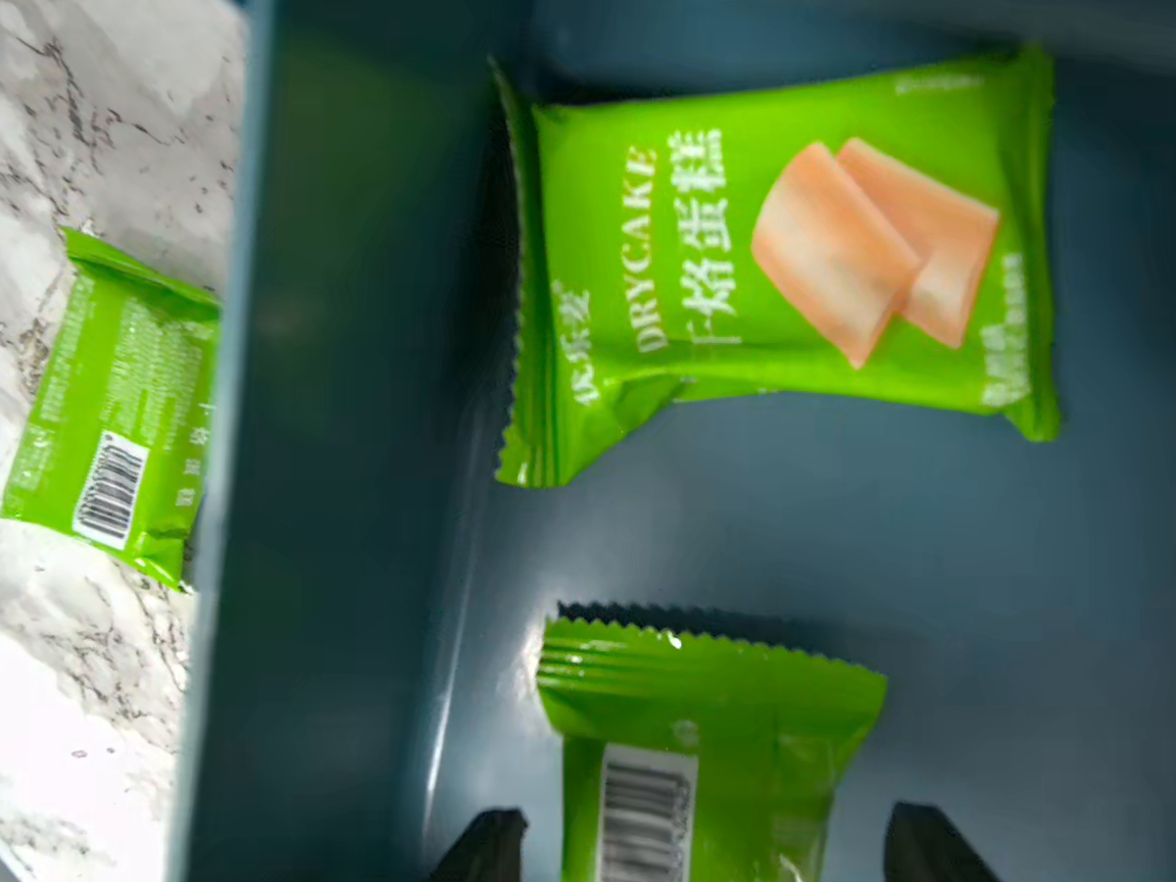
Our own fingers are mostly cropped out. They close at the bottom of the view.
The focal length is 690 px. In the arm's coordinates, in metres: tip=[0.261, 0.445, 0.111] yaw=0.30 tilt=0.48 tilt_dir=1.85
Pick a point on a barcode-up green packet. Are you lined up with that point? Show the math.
Barcode-up green packet: pixel (689, 843)
Where the gripper would land: (691, 822)
Gap right in the image ≈ 0.000 m
Gap up in the image ≈ -0.003 m
Image right, in the arm's axes = (cos(yaw), sin(yaw)) = (cos(0.30), sin(0.30)) = (0.955, 0.296)
Image up, in the arm's axes = (-sin(yaw), cos(yaw)) = (-0.296, 0.955)
Move = gap right × image right + gap up × image up = 0.000 × (0.955, 0.296) + (-0.003) × (-0.296, 0.955) = (0.001, -0.003) m
Target = tip + move = (0.261, 0.445) + (0.001, -0.003) = (0.262, 0.442) m
Distance to move = √(0.001² + (-0.003)²) = 0.003 m
Lined up (within 0.02 m)? 0.003 < 0.02, so yes
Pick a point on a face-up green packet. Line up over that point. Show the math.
Face-up green packet: pixel (786, 248)
Where the gripper would land: (691, 822)
Gap right in the image ≈ 0.013 m
Gap up in the image ≈ 0.078 m
Image right, in the arm's axes = (cos(yaw), sin(yaw)) = (cos(0.30), sin(0.30)) = (0.955, 0.296)
Image up, in the arm's axes = (-sin(yaw), cos(yaw)) = (-0.296, 0.955)
Move = gap right × image right + gap up × image up = 0.013 × (0.955, 0.296) + 0.078 × (-0.296, 0.955) = (-0.011, 0.078) m
Target = tip + move = (0.261, 0.445) + (-0.011, 0.078) = (0.250, 0.523) m
Distance to move = √((-0.011)² + 0.078²) = 0.079 m
Lined up to begin with (within 0.02 m)? 0.079 ≥ 0.02, so no
